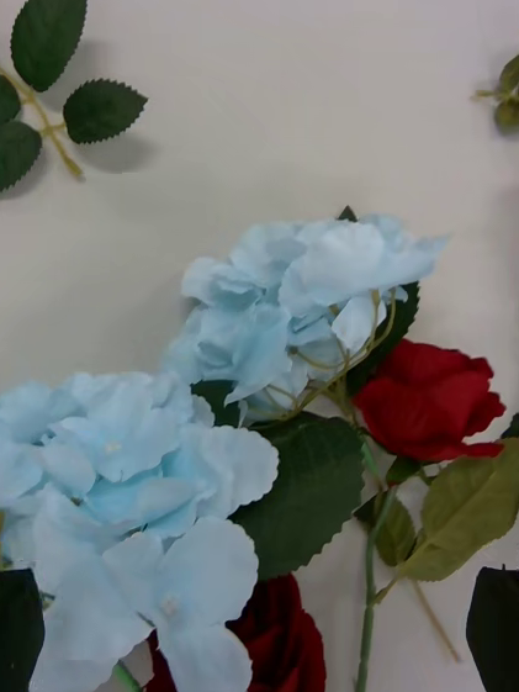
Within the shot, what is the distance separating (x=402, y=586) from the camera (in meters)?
0.302

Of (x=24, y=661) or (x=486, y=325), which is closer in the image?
(x=24, y=661)

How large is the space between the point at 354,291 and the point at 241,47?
0.185 metres

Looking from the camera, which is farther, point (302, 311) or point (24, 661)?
point (302, 311)

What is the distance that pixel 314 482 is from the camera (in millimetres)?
210

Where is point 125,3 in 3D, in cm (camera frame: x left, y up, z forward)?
(7.7, 19.7, 27.3)

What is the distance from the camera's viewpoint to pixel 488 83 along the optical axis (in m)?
0.364

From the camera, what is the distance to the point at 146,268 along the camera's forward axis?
0.265m

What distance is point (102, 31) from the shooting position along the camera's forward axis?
0.267 metres

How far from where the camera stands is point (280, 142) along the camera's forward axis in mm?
299

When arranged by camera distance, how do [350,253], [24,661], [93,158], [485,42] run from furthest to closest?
[485,42], [93,158], [350,253], [24,661]

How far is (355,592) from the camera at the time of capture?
291mm

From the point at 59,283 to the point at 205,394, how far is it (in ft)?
0.331

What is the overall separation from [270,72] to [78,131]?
13.1 centimetres

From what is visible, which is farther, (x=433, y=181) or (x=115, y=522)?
(x=433, y=181)

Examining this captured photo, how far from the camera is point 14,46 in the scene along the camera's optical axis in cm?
23.6

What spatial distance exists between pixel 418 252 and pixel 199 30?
19.7 centimetres

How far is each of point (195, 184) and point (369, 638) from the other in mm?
285

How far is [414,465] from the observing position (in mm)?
264

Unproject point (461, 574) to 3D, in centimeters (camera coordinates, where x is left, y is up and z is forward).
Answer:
(-13.3, -15.1, 31.8)

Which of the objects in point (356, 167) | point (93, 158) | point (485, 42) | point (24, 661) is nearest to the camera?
point (24, 661)

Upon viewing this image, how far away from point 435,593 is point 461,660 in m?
0.048

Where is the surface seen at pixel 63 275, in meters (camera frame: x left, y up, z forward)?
(0.102, 0.037, 0.250)
